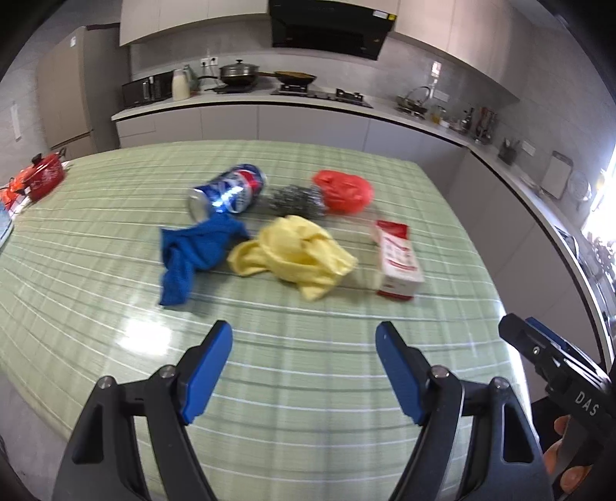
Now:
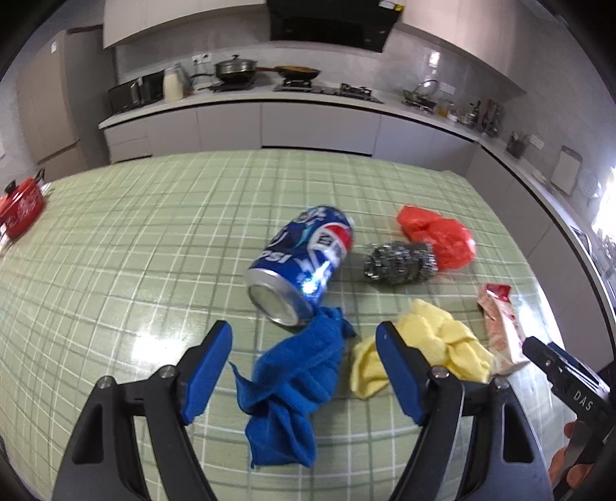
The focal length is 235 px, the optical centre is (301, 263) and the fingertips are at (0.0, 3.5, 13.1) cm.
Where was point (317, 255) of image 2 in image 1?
[225, 184]
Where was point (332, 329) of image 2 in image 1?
[222, 221]
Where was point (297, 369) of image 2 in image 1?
[190, 232]
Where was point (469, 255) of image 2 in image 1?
[363, 200]
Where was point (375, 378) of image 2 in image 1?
[254, 264]
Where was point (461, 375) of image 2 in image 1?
[316, 266]
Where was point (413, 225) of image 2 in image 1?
[321, 180]
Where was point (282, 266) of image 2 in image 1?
[204, 187]
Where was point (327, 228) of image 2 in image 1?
[237, 172]
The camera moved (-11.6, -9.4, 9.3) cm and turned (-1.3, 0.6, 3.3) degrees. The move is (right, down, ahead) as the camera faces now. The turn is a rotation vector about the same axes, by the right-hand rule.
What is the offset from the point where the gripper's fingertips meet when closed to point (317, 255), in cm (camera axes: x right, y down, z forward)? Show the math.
In image 1: (225, 184)
Lens distortion: too large to triangulate
Depth by eye ≈ 17.4 cm
Right of the camera = (x - centre x) * depth / focal length = (317 - 301) * 17.4 / 235 = 1.2 cm
Down from the camera = (y - centre y) * depth / focal length = (255 - 263) * 17.4 / 235 = -0.6 cm
Offset = (right, down, depth) - fingertips = (1.2, -0.6, 17.4) - (0.0, 3.5, 13.1) = (1.2, -4.1, 4.3) cm
Is that point where the fingertips would close? no
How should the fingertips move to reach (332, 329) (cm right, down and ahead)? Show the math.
In image 1: (222, 221)
Lens distortion: small
With the camera's turn undone = (222, 221) rotated by (1.3, -0.6, -3.3) degrees = (216, 220)
Disparity in x = 216 - 332 = -116 px
Pixels from centre = 216 - 301 = -85 px
Depth = (focal length * move right - pixels from centre * move ahead) / disparity = (235 * (-11.6) - (-85) * 9.3) / (-116) = (-2726 - (-790.5)) / (-116) = -1935.5 / (-116) = 16.7 cm
Right of the camera ≈ 2.3 cm
Down from the camera ≈ 4.9 cm
Offset = (right, down, depth) - fingertips = (2.3, 4.9, 16.7) - (0.0, 3.5, 13.1) = (2.3, 1.4, 3.6) cm
Is that point where the fingertips would close? no
